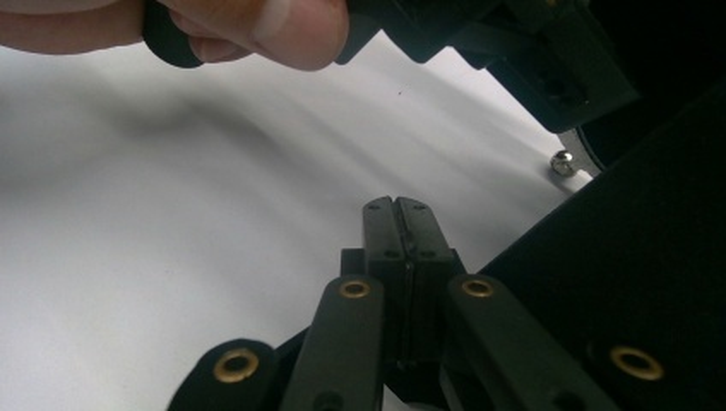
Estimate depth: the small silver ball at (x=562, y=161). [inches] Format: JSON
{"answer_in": 6.4}
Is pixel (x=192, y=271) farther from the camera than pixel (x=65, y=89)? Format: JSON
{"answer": false}
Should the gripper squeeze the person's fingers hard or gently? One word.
Gently
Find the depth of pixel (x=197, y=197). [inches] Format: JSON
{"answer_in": 5.4}
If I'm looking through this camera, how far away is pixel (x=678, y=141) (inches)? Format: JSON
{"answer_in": 2.5}
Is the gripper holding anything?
No, it's empty.
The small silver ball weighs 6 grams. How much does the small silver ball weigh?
The small silver ball weighs 6 grams.
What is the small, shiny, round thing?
It looks like a small metal ball.
